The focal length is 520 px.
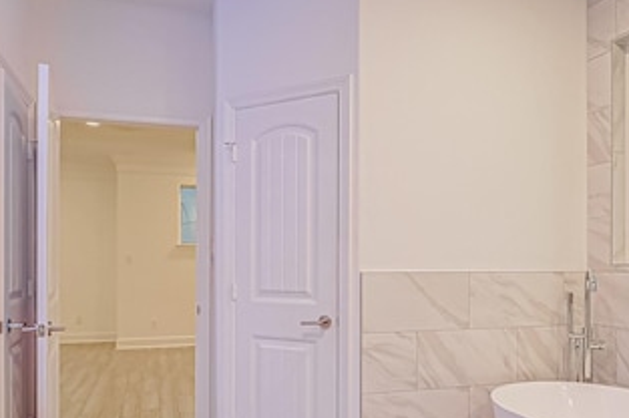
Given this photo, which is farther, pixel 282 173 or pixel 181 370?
pixel 181 370

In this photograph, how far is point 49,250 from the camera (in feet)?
7.40

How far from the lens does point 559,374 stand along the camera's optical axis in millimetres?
2749

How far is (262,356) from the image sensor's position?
2.71 m

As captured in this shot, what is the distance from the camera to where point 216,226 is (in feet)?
10.0

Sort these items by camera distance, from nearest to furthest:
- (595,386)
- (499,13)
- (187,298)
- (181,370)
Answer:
(595,386)
(499,13)
(181,370)
(187,298)

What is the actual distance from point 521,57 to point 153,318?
5980mm

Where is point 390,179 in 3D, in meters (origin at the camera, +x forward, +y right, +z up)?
(2.63, 0.38, 0.12)

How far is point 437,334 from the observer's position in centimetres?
259

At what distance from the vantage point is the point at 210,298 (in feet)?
10.5

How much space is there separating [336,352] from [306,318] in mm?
237

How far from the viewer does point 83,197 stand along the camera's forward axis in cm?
783

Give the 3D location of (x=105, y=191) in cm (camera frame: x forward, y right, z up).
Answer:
(792, -319, 20)

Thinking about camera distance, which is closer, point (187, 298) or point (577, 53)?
point (577, 53)

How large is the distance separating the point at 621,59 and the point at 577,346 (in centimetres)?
158

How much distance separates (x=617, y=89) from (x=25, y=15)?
3240 millimetres

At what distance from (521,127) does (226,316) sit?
192 cm

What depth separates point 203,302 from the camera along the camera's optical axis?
3.23 meters

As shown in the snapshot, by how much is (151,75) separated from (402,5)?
1572mm

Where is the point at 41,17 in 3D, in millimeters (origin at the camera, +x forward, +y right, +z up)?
(3212, -1616, 1098)

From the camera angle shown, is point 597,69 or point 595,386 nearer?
point 595,386

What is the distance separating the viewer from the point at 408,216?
264 centimetres

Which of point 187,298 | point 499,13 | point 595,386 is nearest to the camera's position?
point 595,386
